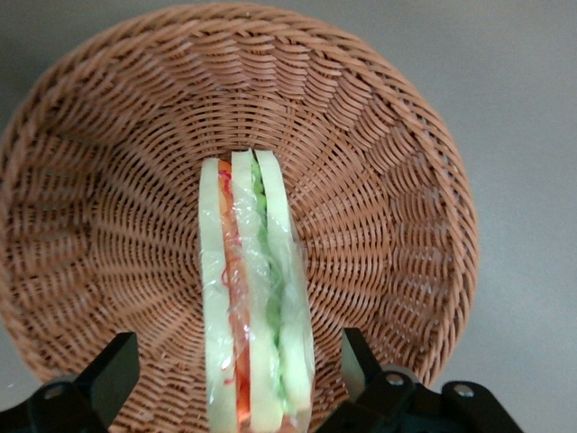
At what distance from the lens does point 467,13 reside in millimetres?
230

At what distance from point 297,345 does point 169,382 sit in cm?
15.7

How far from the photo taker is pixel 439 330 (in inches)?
8.31

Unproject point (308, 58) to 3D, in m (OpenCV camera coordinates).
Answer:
(0.010, -0.089, 0.191)

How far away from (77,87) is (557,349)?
1.268ft

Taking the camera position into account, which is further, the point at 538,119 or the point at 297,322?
the point at 538,119

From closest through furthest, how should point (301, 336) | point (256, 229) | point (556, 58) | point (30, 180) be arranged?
point (301, 336) < point (256, 229) < point (30, 180) < point (556, 58)

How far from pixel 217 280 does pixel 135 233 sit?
10.6 cm

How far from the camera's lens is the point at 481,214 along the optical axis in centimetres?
25.7

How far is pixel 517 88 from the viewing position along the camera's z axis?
0.786 feet

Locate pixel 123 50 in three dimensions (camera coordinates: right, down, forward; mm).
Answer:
(-88, -90, 182)

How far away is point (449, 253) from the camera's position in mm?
206

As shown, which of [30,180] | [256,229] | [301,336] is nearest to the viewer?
[301,336]

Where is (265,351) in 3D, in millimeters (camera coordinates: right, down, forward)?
(-11, 56, 152)

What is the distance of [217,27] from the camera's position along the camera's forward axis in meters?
0.181

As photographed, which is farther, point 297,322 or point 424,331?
point 424,331

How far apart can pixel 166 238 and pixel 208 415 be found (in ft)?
0.431

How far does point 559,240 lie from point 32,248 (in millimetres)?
368

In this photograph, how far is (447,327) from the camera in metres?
0.209

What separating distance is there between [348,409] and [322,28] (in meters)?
0.174

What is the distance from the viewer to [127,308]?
25.8 centimetres

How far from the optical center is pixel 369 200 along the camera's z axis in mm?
238

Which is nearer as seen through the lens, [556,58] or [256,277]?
[256,277]
